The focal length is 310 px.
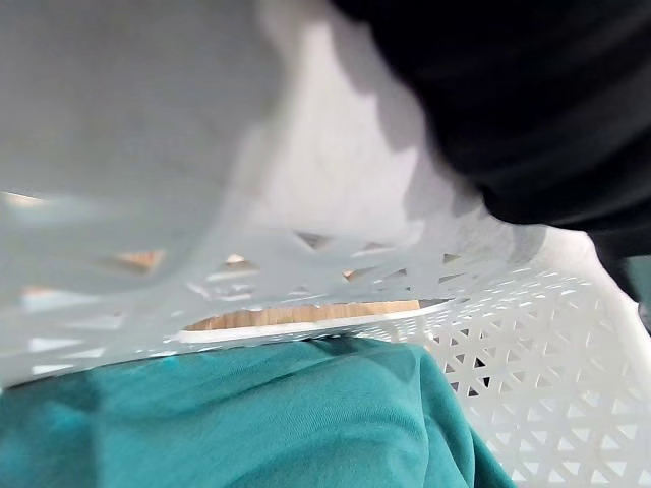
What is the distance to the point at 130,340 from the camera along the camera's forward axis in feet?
0.276

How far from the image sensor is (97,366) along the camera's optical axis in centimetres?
9.4

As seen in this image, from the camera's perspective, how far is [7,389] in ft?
0.287

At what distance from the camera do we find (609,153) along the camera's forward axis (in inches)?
2.75

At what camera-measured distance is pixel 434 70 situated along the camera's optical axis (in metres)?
0.057

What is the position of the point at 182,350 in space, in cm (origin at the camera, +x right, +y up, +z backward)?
(-5.1, -3.2, -10.2)

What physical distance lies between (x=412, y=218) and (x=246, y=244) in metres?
0.044

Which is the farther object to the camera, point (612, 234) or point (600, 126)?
point (612, 234)

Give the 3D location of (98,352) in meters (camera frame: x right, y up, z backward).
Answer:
(-0.065, -0.027, -0.085)

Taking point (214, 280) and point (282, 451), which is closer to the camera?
point (214, 280)

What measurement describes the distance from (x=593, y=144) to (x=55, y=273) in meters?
0.116

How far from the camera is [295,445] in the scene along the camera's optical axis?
0.101m

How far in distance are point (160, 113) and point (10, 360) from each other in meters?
0.077

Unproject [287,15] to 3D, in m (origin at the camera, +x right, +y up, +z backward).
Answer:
(-0.008, 0.038, -0.049)

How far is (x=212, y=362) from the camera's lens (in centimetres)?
10.7

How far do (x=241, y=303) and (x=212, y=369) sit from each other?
3.7 centimetres

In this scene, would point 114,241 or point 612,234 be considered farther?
point 612,234

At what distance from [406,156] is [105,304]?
7.9 centimetres

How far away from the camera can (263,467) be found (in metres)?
0.096

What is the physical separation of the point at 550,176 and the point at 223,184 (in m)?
0.065

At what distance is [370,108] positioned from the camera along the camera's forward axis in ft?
0.207
